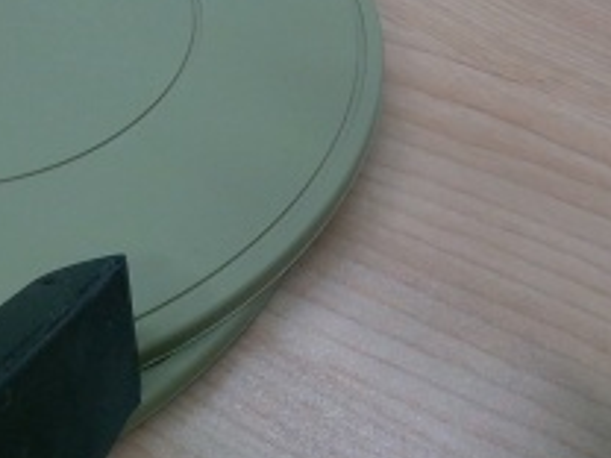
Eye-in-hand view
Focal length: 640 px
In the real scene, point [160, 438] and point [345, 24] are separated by 8.6 cm, point to point.
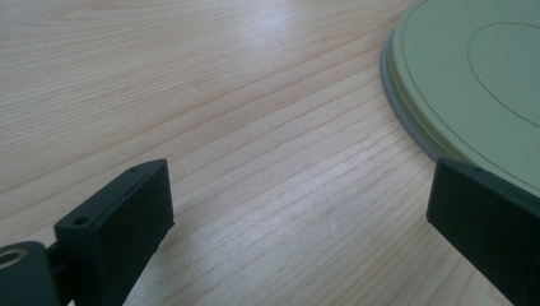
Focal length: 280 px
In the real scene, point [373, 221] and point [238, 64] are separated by 10.4 cm, point to point.
